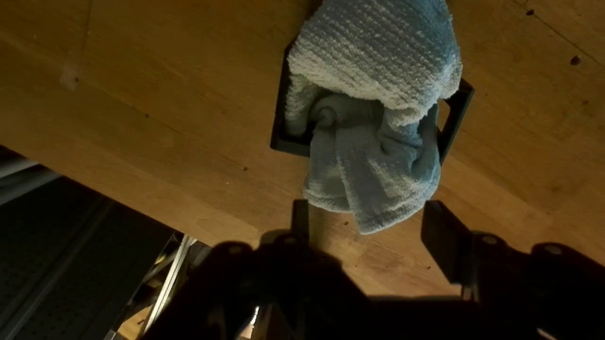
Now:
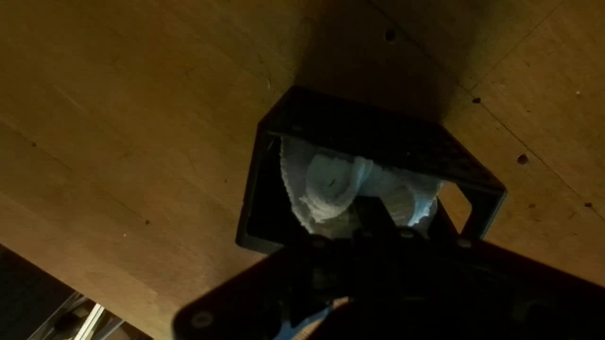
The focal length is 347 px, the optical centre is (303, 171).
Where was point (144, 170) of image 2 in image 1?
[240, 123]
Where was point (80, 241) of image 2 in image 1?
[190, 193]
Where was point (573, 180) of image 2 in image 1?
out of view
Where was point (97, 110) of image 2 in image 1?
[197, 77]
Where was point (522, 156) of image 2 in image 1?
[575, 57]
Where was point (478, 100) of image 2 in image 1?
[531, 12]
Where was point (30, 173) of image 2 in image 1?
[145, 140]
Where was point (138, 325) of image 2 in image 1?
hidden
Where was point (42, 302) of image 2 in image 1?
[132, 269]
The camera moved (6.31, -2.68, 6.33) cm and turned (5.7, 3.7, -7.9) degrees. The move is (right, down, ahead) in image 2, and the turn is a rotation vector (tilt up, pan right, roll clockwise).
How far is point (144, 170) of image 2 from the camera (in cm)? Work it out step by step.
Match in image 1: (240, 123)
Lens distortion: small
Without the rotation = (240, 123) rotated by (-5.7, -3.7, 7.9) degrees = (222, 148)
Parallax in x = 222 - 144 = 78 px
Pixels from centre = 222 - 303 = -81 px
Depth = (focal length · move right - pixels from centre · move ahead) / parallax = (347 · 6.31 - (-81) · 6.33) / 78 = (2189.57 - (-512.73)) / 78 = 2702.3 / 78 = 34.6 cm
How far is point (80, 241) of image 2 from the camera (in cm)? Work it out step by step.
Match in image 1: (190, 193)
Lens distortion: small
Without the rotation = (190, 193) rotated by (-5.7, -3.7, 7.9) degrees = (159, 211)
Parallax in x = 159 - 80 = 79 px
Pixels from centre = 159 - 303 = -144 px
Depth = (focal length · move right - pixels from centre · move ahead) / parallax = (347 · 6.31 - (-144) · 6.33) / 79 = (2189.57 - (-911.52)) / 79 = 3101.09 / 79 = 39.3 cm
